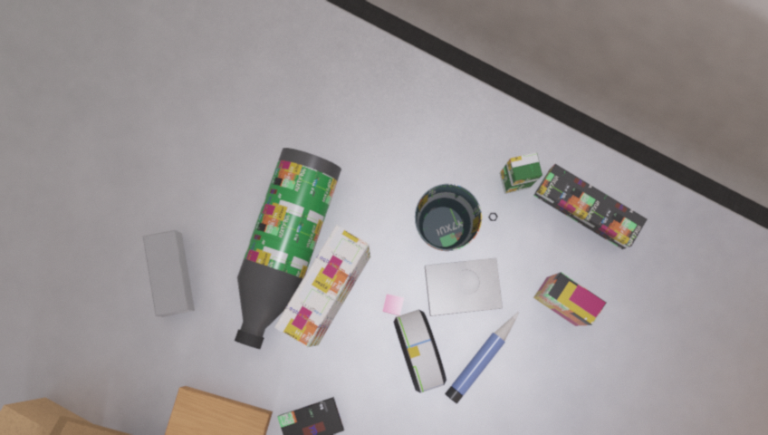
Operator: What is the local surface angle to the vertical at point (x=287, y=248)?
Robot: 71°
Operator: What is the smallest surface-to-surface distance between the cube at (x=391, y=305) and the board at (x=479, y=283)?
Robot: 1.1 in
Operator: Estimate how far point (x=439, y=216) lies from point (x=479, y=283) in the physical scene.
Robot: 3.5 in
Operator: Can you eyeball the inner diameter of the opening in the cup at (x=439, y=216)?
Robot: 2.7 in
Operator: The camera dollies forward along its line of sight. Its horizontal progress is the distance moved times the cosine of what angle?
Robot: 83°
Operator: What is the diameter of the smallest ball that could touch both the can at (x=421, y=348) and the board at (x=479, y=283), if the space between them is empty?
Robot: 0.3 in
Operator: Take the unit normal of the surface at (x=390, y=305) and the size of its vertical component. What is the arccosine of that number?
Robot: 0°
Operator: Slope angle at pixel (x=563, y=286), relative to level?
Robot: 0°
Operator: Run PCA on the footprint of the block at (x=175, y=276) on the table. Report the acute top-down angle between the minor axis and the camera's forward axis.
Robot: 79°
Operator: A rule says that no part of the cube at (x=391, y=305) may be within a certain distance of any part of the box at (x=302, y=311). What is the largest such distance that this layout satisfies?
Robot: 1.4 in
